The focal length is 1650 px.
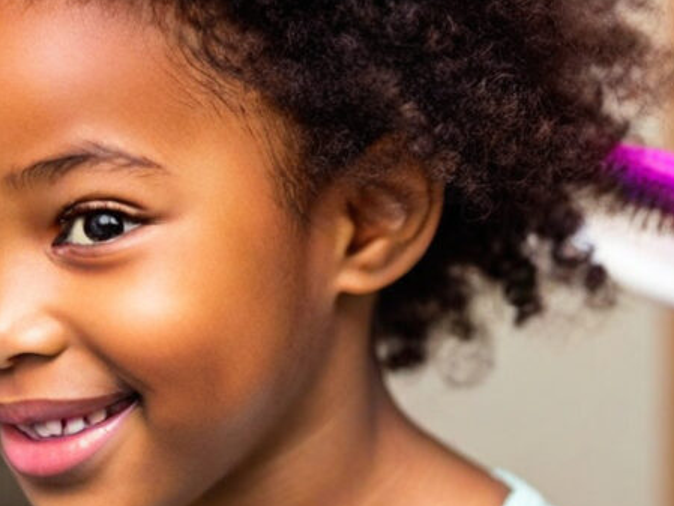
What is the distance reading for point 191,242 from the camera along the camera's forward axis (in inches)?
23.7

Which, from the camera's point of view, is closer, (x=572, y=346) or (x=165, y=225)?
(x=165, y=225)

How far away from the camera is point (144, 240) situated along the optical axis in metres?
0.60

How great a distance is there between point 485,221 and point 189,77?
0.56 feet

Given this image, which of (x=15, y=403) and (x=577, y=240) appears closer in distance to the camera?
(x=15, y=403)

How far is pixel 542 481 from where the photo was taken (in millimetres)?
1819

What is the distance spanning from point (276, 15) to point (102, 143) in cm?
8

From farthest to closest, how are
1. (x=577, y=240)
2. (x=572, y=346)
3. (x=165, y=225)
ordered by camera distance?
(x=572, y=346) > (x=577, y=240) > (x=165, y=225)

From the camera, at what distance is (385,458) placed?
0.70 meters

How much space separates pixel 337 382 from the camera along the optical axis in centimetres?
69

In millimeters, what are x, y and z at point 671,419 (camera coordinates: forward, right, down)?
(1788, 362, 180)

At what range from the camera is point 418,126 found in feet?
2.11

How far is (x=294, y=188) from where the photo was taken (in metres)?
0.64

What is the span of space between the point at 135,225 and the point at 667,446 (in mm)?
1293

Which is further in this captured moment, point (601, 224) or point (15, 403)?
point (601, 224)

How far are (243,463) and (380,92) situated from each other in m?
0.17

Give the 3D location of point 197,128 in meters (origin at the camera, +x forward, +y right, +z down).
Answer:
(0.61, -0.05, -0.05)

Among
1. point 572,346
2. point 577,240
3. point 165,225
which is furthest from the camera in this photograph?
point 572,346

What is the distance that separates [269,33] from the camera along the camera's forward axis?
2.05 ft

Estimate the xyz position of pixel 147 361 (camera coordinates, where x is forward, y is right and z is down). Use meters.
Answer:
(0.59, -0.07, 0.04)

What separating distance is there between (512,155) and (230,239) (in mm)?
128

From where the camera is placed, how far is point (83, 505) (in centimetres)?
62

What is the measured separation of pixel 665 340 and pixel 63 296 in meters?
1.27
